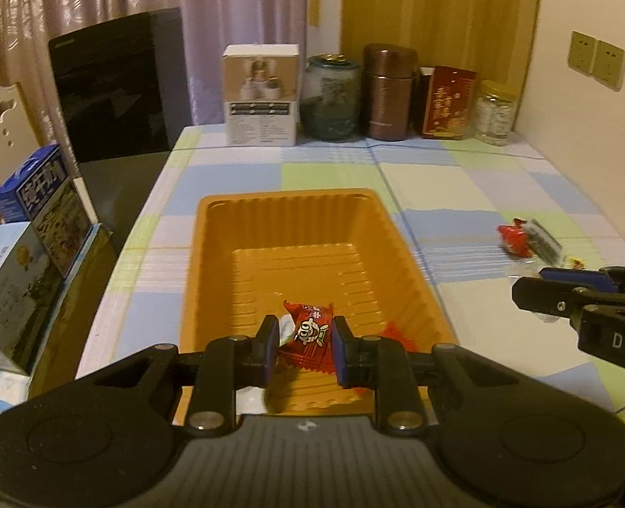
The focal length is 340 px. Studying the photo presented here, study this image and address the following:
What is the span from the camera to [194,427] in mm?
59

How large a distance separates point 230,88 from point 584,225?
697 millimetres

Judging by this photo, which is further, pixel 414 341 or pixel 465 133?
pixel 465 133

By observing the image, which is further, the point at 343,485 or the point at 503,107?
the point at 503,107

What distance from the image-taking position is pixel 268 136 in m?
0.608

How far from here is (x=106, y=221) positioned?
3.018ft

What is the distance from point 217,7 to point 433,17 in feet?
3.485

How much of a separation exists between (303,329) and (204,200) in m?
0.267

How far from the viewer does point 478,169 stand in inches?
23.42

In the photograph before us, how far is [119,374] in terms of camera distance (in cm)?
7.6

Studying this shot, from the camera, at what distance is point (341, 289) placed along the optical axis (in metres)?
0.371

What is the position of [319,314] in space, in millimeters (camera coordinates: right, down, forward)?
(3, 28, 156)

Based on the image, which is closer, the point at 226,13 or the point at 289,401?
the point at 289,401

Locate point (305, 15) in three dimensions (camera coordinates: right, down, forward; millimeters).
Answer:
(-25, -998, 1166)

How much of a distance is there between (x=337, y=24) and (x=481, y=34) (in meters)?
0.346

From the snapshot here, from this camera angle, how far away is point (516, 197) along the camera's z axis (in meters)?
0.529

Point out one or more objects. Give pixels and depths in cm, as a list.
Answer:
- ribbed rectangular orange plastic tray (288,207): 39.2 cm

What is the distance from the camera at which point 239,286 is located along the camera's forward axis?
36.5 cm
